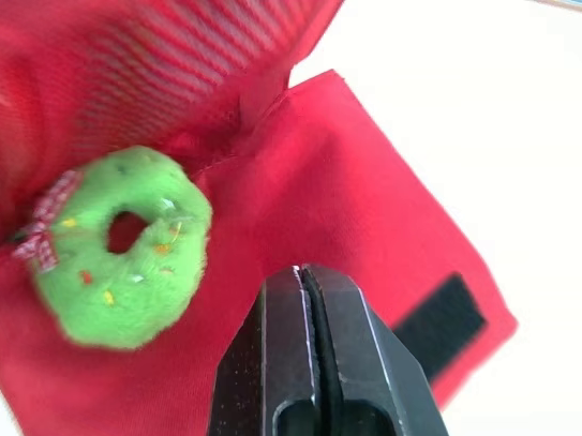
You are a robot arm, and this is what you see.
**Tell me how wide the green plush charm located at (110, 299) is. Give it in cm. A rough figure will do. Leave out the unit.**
6

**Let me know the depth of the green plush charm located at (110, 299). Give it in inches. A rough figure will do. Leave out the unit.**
5

